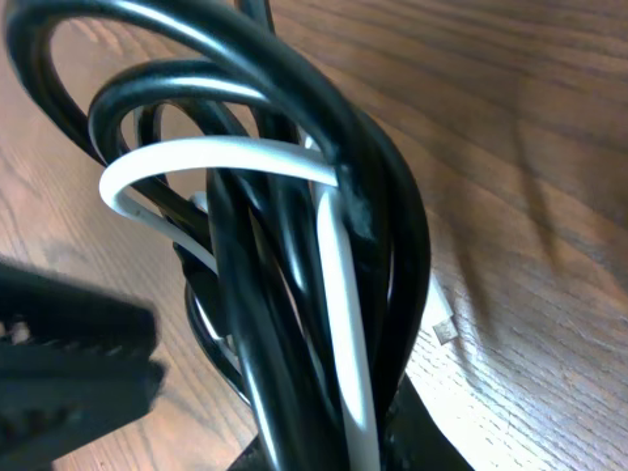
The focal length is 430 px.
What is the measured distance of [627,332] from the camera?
14.0cm

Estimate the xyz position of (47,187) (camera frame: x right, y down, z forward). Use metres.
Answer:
(-0.291, -0.052, 0.479)

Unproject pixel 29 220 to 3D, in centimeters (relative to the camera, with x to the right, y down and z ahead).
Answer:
(-32.7, -1.7, 50.4)

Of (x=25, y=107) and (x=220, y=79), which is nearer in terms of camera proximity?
(x=220, y=79)

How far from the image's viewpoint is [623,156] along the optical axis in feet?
0.476

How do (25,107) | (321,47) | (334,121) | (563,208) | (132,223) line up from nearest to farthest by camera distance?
(334,121) < (563,208) < (321,47) < (132,223) < (25,107)

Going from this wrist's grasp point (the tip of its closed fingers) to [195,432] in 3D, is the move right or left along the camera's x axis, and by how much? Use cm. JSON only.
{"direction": "left", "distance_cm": 8.2}

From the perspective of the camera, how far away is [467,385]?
173mm

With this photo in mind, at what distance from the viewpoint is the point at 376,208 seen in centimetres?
6.7

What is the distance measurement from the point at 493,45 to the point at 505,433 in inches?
6.35

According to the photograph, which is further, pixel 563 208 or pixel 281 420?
pixel 563 208

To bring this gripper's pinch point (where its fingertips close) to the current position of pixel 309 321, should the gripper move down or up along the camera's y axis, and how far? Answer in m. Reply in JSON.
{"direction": "up", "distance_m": 0.020}

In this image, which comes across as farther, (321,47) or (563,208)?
(321,47)

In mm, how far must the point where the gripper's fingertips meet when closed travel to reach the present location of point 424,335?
103

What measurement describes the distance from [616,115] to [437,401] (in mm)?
133

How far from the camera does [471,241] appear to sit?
17.7 cm

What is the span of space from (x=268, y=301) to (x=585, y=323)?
13.3cm

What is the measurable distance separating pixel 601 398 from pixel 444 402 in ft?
0.196

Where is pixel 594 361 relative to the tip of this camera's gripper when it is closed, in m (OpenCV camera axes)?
(0.095, 0.011, 0.051)

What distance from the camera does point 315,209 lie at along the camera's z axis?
0.230 ft

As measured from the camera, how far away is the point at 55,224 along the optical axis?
18.00 inches

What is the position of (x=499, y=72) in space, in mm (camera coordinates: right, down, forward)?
(79, -70, 176)

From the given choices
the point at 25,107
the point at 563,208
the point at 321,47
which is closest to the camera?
the point at 563,208

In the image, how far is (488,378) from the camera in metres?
0.169

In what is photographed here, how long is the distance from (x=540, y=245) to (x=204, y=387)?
0.726 ft

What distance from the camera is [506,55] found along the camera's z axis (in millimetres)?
174
